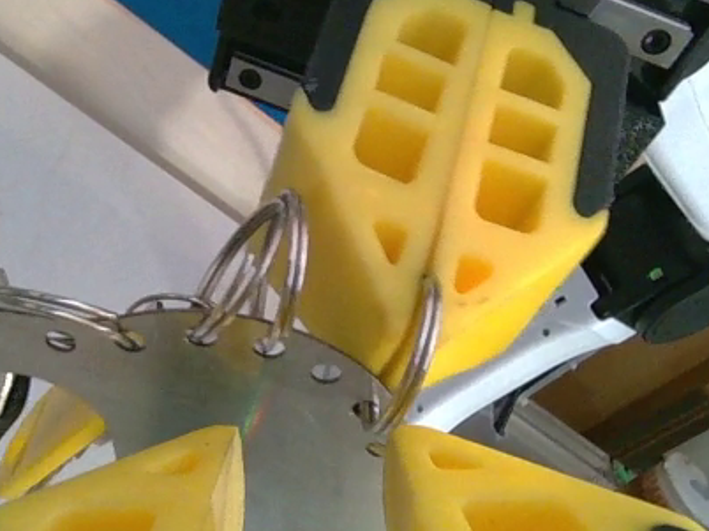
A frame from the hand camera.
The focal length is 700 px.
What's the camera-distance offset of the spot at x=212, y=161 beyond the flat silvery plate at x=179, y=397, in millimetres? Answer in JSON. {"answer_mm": 714}
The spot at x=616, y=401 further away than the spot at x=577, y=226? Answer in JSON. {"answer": true}
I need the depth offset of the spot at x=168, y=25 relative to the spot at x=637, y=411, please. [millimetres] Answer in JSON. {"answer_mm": -484}
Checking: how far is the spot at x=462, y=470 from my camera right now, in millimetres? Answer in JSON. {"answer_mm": 79}
